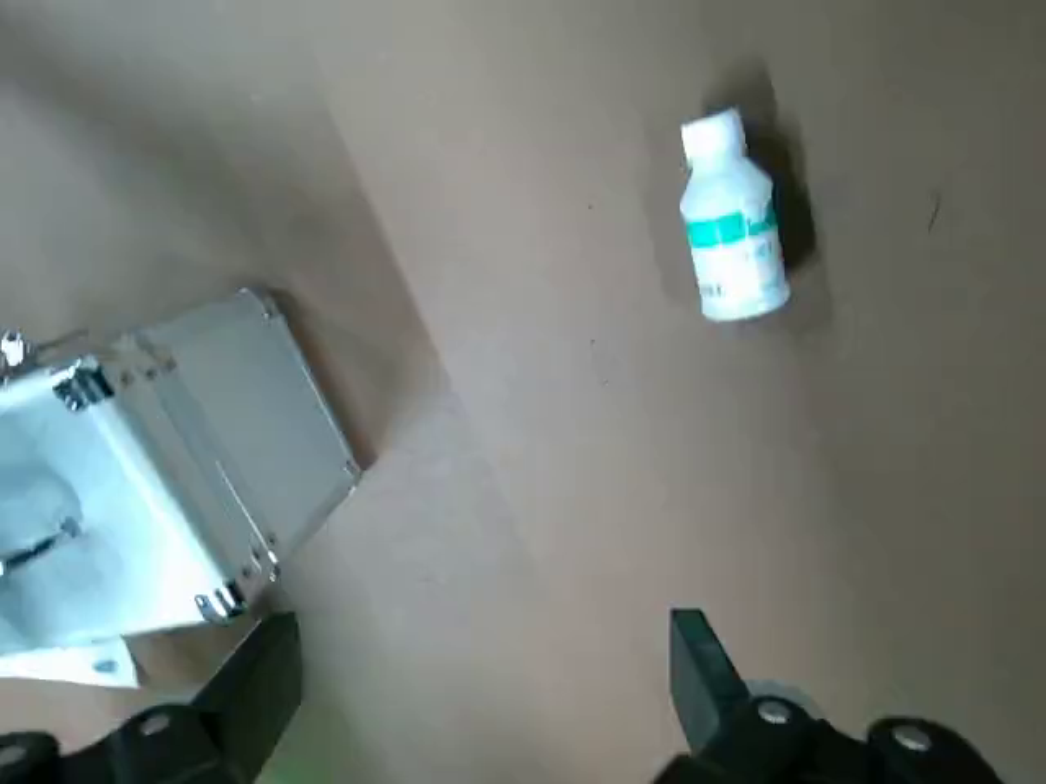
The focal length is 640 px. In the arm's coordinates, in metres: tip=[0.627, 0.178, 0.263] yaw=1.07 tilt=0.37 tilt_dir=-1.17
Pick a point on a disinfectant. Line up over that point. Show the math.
Disinfectant: at (728, 208)
Going straight down, the gripper lands at: (610, 321)
Offset right in the picture ≈ 0.059 m
Offset up in the picture ≈ 0.073 m
Picture right, in the arm's axes = (cos(yaw), sin(yaw)) = (cos(1.07), sin(1.07)) = (0.480, 0.877)
Picture up, in the arm's axes = (-sin(yaw), cos(yaw)) = (-0.877, 0.480)
Move = offset right * picture right + offset up * picture up = 0.059 * (0.480, 0.877) + 0.073 * (-0.877, 0.480) = (-0.036, 0.087) m
Target = tip + move = (0.627, 0.178) + (-0.036, 0.087) = (0.591, 0.265) m
Length of the move = sqrt((-0.036)^2 + 0.087^2) = 0.094 m
Lined up before moving (within 0.02 m)? 0.094 >= 0.02, so no
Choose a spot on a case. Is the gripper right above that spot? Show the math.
Case: at (175, 453)
Going straight down, the gripper lands at: (610, 321)
Offset right in the picture ≈ -0.206 m
Offset up in the picture ≈ -0.043 m
Picture right, in the arm's axes = (cos(yaw), sin(yaw)) = (cos(1.07), sin(1.07)) = (0.480, 0.877)
Picture up, in the arm's axes = (-sin(yaw), cos(yaw)) = (-0.877, 0.480)
Move = offset right * picture right + offset up * picture up = -0.206 * (0.480, 0.877) + (-0.043) * (-0.877, 0.480) = (-0.061, -0.201) m
Target = tip + move = (0.627, 0.178) + (-0.061, -0.201) = (0.566, -0.023) m
Length of the move = sqrt((-0.061)^2 + (-0.201)^2) = 0.210 m
Lined up (within 0.02 m)? 0.210 >= 0.02, so no
